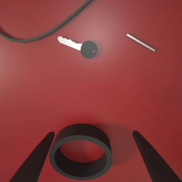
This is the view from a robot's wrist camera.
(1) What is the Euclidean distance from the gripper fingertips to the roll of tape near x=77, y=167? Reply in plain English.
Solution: Distance from the fingertips to the roll of tape: 13.8 cm.
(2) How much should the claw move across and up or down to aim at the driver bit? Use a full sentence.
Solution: The sideways and vertical offset from the gripper's axis to the driver bit is 5.1 cm right and 6.7 cm up.
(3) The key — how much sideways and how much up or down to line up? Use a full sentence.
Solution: Before approaching the key, the arm must first move 1.1 cm left and 6.2 cm up.
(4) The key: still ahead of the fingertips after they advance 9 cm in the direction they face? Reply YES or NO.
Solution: NO.
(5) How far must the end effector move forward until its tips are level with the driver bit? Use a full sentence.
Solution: Moving straight along its axis, the tool tip reaches the level of the driver bit after 6.4 cm.
